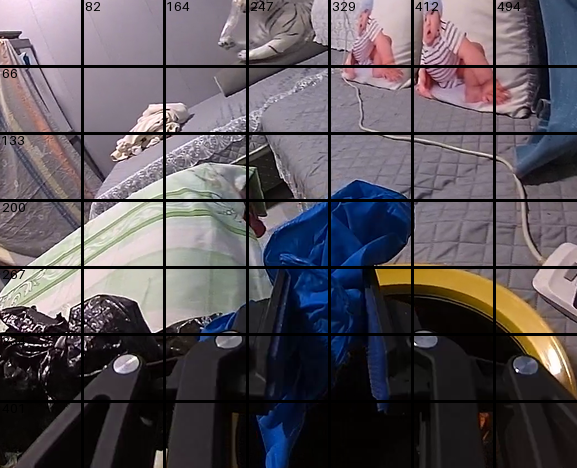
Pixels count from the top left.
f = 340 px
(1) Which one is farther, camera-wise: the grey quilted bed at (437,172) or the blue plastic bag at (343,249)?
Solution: The grey quilted bed.
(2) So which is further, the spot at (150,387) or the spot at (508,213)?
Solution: The spot at (508,213).
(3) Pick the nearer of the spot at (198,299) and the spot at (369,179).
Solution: The spot at (198,299).
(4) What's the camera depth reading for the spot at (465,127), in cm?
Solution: 62.9 cm.
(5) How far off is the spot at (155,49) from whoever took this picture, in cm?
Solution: 195.7 cm.
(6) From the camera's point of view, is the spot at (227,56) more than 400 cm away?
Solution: Nope.
